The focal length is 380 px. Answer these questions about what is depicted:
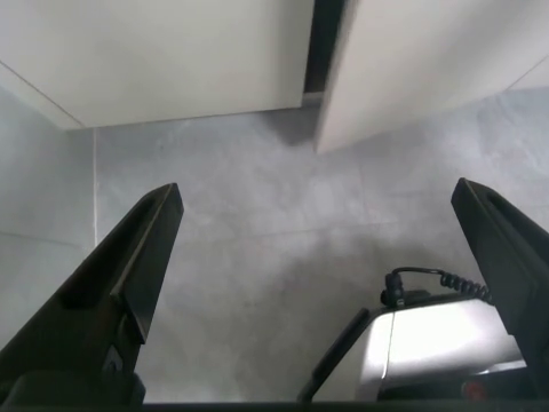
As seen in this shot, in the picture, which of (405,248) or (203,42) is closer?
(203,42)

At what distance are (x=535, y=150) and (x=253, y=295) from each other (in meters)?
0.689

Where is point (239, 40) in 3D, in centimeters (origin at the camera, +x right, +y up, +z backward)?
(-4.5, 21.4, -48.6)

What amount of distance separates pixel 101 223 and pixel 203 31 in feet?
1.567

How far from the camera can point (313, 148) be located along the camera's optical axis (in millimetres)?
794

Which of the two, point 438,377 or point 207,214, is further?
point 207,214

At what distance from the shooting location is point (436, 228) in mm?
755

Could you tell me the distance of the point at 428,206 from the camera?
765 millimetres

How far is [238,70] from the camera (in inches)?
21.87

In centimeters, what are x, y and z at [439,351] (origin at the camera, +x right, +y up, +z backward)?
(22.0, -19.5, -48.2)

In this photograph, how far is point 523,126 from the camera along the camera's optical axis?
0.802 metres

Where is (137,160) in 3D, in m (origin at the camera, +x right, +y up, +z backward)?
(-0.286, 0.094, -0.795)

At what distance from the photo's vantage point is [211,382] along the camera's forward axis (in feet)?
2.314

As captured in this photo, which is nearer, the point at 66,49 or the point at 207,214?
the point at 66,49

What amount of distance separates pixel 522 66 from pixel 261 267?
582 mm

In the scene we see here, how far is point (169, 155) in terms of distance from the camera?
0.797 m

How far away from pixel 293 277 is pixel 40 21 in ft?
1.827

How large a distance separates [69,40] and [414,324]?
559mm

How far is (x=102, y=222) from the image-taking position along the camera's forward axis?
0.770m

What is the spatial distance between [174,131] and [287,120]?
0.798 feet

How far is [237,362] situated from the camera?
71.2 cm
